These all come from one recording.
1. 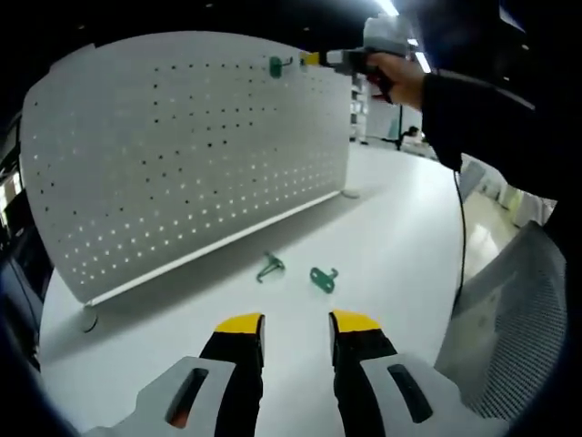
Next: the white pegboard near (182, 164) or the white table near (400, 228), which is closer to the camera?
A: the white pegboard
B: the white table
A
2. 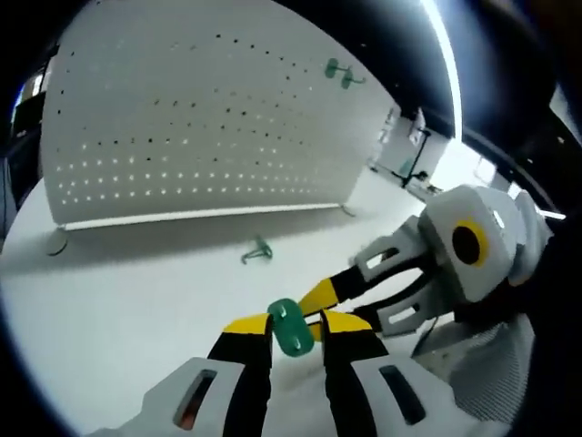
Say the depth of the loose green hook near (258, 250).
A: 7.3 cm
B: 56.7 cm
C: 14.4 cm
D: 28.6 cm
D
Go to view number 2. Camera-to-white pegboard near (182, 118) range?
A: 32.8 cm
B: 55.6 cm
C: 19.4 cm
C
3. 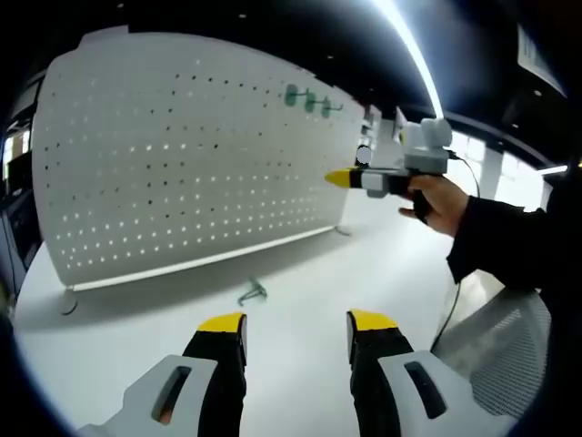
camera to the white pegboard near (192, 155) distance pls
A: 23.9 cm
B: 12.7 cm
A
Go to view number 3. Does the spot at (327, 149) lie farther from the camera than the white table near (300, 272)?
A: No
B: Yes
B
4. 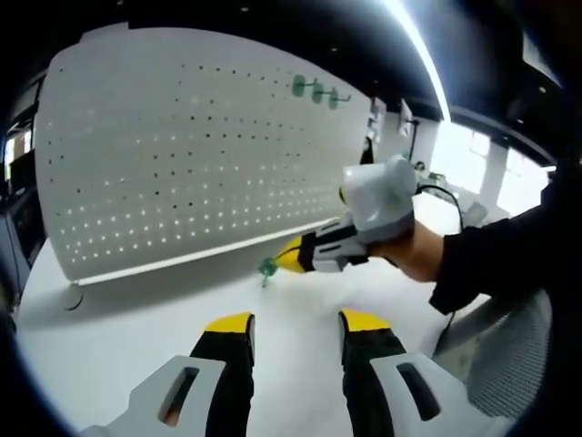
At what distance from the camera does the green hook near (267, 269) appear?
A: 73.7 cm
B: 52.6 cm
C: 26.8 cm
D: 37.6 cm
C
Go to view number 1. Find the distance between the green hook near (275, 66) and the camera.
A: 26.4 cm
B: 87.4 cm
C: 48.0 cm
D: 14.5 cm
A
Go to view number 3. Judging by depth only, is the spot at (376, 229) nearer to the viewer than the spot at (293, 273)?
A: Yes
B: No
B
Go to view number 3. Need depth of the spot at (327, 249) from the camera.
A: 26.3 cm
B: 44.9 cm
B
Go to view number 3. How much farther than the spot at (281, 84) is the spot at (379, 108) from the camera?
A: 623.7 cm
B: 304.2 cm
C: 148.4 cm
B
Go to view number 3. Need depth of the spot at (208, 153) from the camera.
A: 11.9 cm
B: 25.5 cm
B
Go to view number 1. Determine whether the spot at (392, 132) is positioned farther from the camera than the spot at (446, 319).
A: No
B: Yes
B
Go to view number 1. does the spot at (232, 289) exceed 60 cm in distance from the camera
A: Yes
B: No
B
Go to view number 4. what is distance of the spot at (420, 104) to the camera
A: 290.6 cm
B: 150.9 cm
A
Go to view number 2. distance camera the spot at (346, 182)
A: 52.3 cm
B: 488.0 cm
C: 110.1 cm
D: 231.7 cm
A
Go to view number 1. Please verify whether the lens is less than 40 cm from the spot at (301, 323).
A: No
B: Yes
B
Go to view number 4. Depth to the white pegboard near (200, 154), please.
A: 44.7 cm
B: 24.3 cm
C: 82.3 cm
B
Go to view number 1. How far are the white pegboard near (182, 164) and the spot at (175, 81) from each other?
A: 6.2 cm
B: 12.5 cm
B
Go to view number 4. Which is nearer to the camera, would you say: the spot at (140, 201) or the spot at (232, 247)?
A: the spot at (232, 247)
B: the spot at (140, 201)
B
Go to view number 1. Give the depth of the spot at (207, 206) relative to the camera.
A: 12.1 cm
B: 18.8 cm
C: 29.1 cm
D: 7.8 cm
C
